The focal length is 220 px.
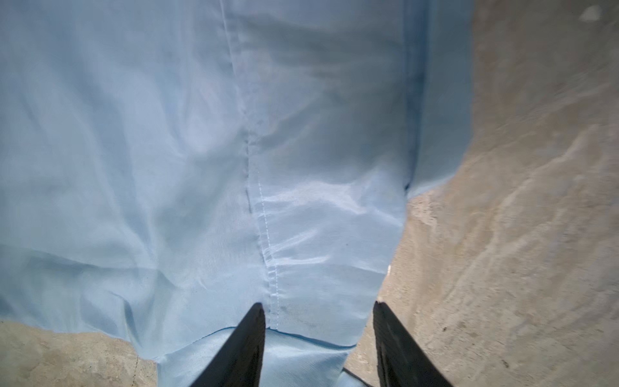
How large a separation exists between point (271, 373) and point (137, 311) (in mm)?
145

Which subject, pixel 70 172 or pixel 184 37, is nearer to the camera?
pixel 184 37

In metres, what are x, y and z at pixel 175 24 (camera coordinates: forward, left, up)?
(0.133, 0.088, 0.095)

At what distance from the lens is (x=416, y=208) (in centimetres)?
15.8

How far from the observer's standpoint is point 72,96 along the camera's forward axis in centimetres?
15.6

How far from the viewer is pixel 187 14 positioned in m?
0.131

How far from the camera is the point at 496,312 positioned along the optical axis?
0.566 feet

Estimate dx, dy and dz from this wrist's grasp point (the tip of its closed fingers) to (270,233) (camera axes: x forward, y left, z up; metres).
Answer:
(0.069, 0.034, 0.020)

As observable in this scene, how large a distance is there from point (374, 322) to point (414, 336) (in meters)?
0.123

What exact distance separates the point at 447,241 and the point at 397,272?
0.140ft

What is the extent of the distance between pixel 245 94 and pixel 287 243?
0.101 m

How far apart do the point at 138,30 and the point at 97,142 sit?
86 millimetres

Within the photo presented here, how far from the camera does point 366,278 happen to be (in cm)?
17.6

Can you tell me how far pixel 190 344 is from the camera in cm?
21.7

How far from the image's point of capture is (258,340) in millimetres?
85

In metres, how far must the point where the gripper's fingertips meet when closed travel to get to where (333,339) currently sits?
0.128

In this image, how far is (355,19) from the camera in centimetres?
12.6

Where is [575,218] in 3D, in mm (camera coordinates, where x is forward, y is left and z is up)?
(147, -175, -18)

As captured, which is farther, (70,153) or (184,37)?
(70,153)

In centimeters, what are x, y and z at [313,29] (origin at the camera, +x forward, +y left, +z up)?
(12.7, 0.3, 8.8)

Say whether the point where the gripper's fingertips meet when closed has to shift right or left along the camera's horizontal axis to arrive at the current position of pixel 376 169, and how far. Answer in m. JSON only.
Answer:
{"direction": "right", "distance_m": 0.041}

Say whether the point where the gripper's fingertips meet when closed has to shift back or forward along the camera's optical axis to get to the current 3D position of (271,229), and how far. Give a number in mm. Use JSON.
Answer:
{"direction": "forward", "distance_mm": 68}

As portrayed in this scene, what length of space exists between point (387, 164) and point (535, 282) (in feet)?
0.464

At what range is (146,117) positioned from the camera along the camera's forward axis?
0.153m
